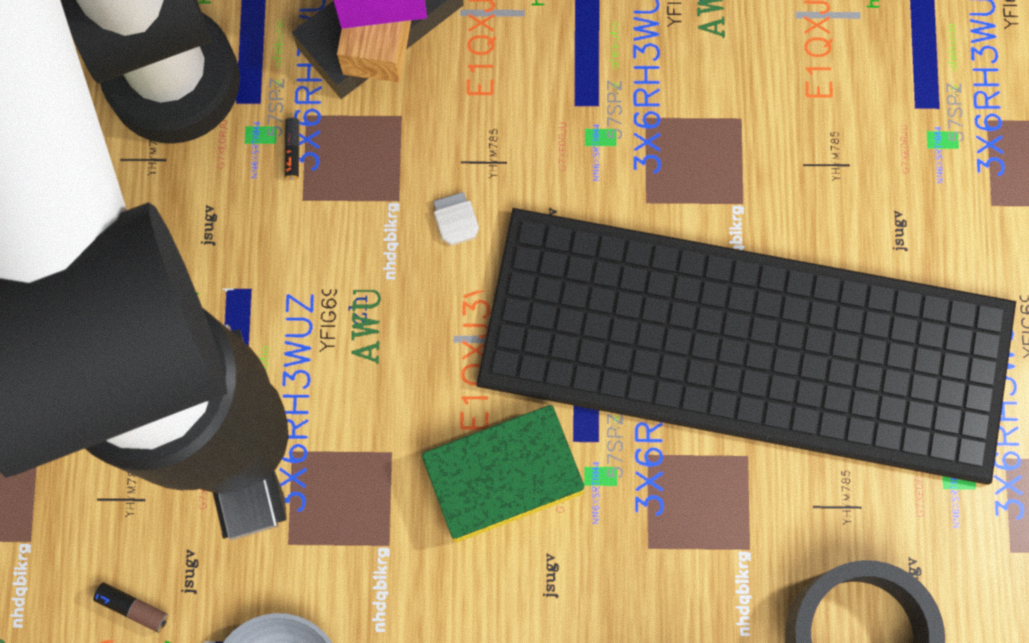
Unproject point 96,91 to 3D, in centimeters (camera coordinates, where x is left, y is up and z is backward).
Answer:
(30.5, 16.8, -123.9)

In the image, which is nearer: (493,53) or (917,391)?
(917,391)

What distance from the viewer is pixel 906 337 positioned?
117.3 cm

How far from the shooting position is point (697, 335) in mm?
1175

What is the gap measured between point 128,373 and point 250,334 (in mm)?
632

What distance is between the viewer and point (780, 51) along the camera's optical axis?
4.068ft

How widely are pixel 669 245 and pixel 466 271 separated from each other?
144 mm

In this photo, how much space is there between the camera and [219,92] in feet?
3.942

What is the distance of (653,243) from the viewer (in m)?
1.193

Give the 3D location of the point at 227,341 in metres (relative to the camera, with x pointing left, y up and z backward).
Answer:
(0.113, -0.008, -0.667)

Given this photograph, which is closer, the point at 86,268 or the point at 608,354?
the point at 86,268

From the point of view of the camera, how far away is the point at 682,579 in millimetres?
1154

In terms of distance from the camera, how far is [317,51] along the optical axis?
47.78 inches

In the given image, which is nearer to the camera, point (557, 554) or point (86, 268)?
point (86, 268)

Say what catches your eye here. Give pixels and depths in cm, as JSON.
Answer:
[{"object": "plug", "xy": [456, 219], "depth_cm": 120.5}, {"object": "sponge", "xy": [503, 473], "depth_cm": 114.2}]

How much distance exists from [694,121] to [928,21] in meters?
0.189

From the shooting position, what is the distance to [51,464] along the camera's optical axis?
1.177 m

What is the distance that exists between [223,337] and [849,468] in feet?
2.024
